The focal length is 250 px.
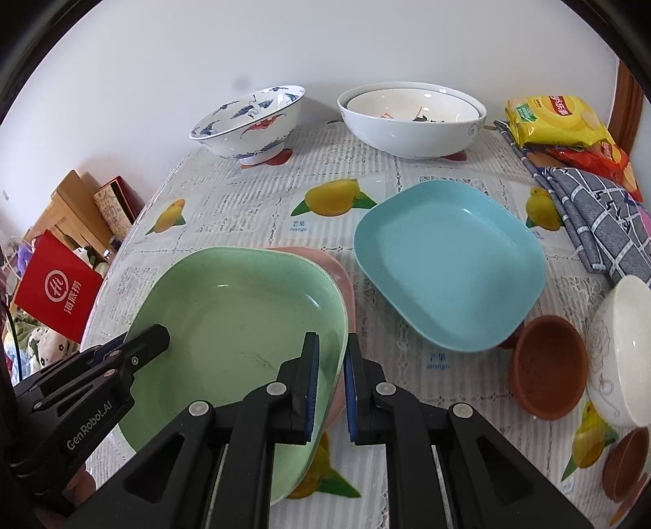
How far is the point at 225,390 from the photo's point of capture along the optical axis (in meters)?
0.135

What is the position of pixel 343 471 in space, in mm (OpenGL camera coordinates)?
(8, -123, -124)

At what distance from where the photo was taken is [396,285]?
0.183 meters

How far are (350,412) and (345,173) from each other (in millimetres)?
261

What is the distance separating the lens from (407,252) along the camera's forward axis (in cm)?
19.6

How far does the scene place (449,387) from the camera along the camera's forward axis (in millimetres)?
142

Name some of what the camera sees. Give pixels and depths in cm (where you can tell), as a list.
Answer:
- red bag (57, 285)
- checked cloth (602, 220)
- white bowl (623, 350)
- blue plate (448, 265): 18.6 cm
- green square plate (240, 322): 15.8 cm
- pink plate (342, 277)

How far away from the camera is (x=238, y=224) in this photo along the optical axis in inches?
10.19

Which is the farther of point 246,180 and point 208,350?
point 246,180

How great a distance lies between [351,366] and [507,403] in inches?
5.05

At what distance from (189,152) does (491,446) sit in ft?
2.016

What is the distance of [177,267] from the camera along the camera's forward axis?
6.31 inches

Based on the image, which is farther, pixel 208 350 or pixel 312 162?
pixel 312 162

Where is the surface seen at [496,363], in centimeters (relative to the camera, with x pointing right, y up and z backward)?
(11.7, -6.1, -14.2)

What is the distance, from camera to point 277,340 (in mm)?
146

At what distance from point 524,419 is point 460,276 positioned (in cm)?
12.3

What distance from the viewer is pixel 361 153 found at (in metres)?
0.299

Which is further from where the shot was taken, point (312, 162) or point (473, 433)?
point (312, 162)
